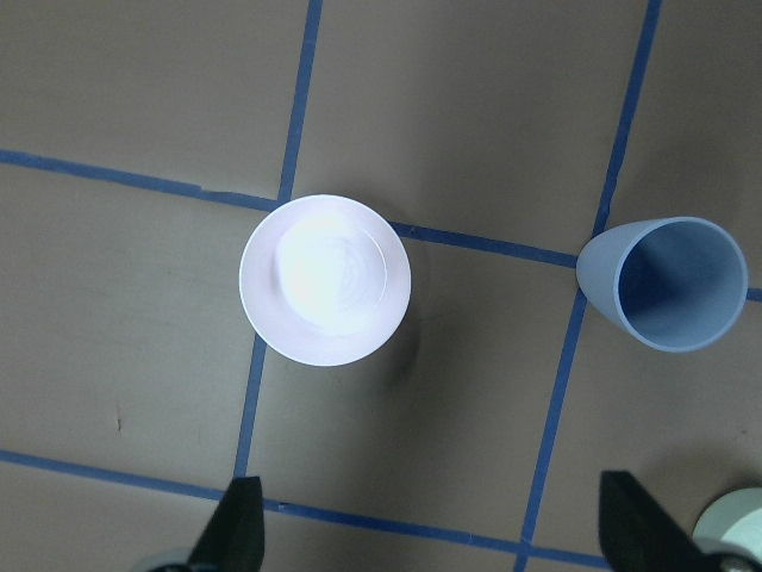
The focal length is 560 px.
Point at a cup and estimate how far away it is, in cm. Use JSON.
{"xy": [668, 279], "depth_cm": 39.3}
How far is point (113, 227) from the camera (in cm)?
42.7
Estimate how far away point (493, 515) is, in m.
0.45
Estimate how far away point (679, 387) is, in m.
0.44
